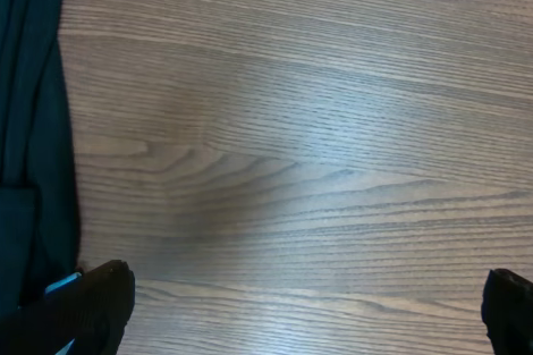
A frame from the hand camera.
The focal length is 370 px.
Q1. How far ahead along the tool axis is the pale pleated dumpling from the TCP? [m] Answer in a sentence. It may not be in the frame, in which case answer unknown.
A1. unknown

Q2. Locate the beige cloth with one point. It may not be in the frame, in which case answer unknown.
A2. unknown

